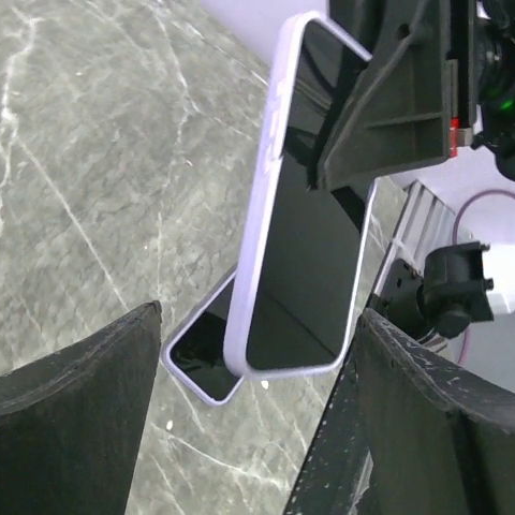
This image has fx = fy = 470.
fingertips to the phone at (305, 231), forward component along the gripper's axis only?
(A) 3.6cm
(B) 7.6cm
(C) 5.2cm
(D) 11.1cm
(C)
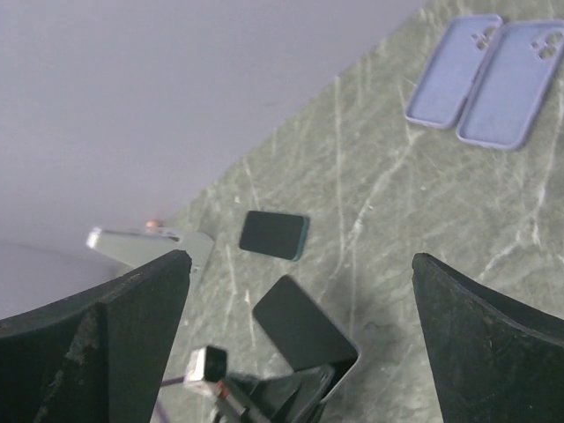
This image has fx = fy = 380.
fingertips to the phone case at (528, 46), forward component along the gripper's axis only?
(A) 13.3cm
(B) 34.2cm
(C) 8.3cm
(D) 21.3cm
(B)
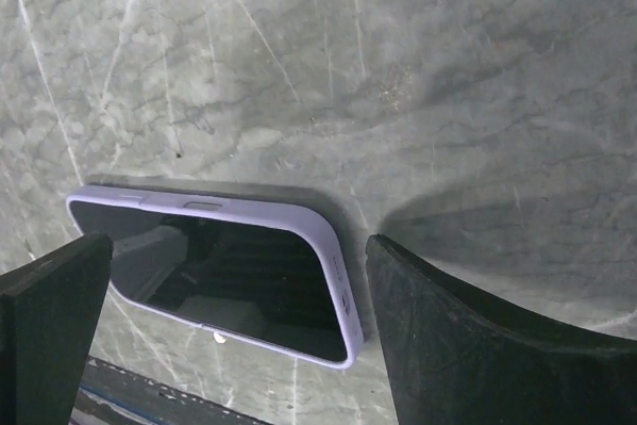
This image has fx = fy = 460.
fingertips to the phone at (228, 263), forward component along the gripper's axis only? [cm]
1.5cm
